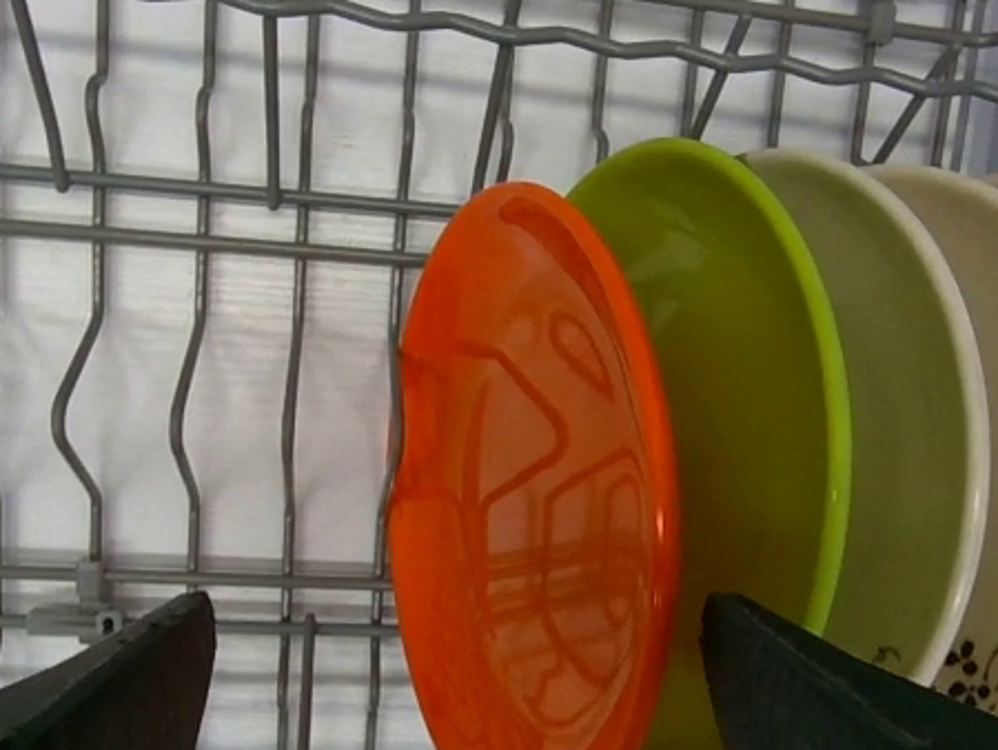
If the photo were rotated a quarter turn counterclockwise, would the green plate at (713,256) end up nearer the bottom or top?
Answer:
top
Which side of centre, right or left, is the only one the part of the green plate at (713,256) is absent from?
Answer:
left
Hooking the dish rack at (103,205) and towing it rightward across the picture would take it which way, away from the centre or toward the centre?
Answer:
toward the centre
